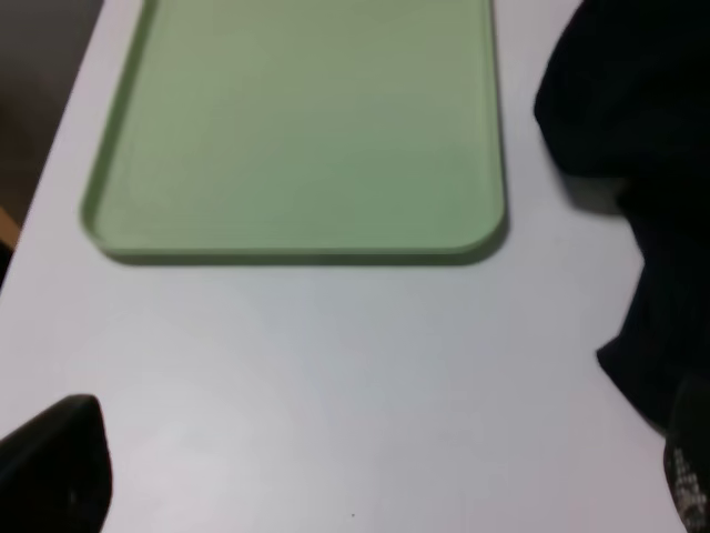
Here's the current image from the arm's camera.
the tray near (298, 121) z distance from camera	470 mm
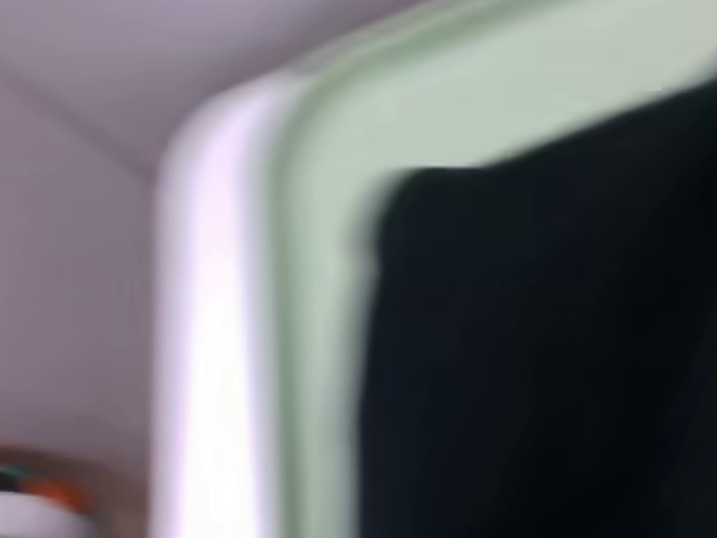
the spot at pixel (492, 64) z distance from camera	322 mm
